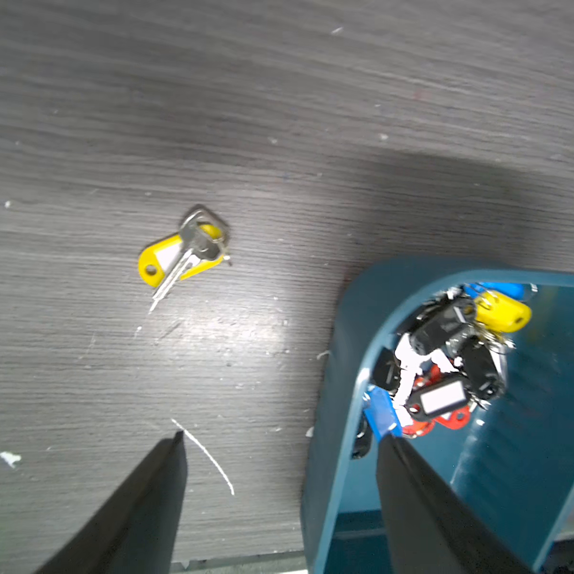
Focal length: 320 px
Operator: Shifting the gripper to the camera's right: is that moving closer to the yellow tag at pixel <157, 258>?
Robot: no
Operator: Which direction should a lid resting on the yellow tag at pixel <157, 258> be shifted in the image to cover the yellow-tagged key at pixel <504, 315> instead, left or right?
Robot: right
